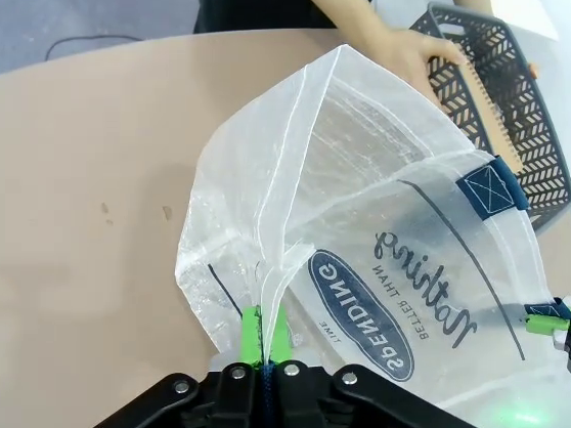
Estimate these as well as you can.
Input: Which one is farther, camera-wise: the spot at pixel (16,412) or the spot at pixel (32,145)?
Output: That would be the spot at pixel (32,145).
Input: Find the depth of the spot at pixel (306,417).
Output: The camera is 8.3 cm from the spot at pixel (306,417).
Input: At what distance from the camera does the spot at pixel (59,130) appear?
Output: It's 31.0 cm away.
Input: What is the depth value of the spot at pixel (161,95)?
Output: Around 35.9 cm.
Input: Depth reading at the spot at pixel (133,133)?
Output: 34.0 cm, roughly.
